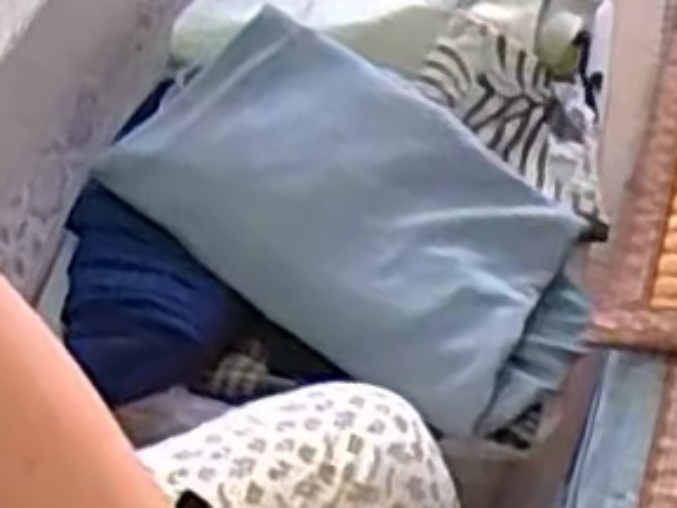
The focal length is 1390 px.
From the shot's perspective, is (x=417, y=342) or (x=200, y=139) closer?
(x=417, y=342)

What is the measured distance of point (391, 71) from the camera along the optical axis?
954mm

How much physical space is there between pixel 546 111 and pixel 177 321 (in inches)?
12.61

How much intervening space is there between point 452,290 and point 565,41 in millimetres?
276

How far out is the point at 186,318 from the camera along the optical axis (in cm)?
87.3

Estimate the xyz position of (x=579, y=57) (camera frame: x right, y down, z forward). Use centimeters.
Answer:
(18.2, -14.8, 103.5)

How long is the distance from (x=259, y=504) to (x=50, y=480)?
19.7 centimetres

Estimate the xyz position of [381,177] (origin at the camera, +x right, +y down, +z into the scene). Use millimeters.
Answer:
(28, -49, 888)

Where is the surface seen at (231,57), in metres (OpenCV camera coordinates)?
(-0.074, -0.136, 0.963)

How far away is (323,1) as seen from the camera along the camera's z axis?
3.620 feet

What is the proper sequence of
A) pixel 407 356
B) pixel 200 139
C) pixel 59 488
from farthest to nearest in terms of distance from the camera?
pixel 200 139
pixel 407 356
pixel 59 488

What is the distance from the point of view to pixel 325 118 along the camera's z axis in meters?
0.905

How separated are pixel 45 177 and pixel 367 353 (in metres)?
0.271

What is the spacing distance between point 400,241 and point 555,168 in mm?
178

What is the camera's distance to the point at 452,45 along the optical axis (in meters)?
0.979

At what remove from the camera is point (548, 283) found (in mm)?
895

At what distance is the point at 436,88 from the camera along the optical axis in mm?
962

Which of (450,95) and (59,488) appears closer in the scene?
(59,488)

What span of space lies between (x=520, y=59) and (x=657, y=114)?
0.415 ft

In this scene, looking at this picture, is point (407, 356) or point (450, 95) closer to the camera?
point (407, 356)

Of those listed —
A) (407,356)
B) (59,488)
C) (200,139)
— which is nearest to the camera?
(59,488)

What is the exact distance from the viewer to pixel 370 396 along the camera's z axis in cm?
68.3

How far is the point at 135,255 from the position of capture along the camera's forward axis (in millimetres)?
913
